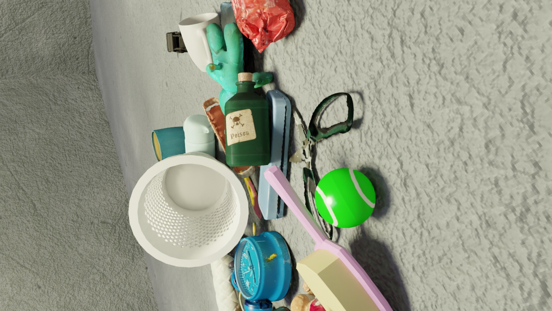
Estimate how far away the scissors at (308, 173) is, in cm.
49.9
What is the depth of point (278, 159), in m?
0.594
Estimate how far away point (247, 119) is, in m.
0.536
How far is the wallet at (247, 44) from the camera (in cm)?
65.6
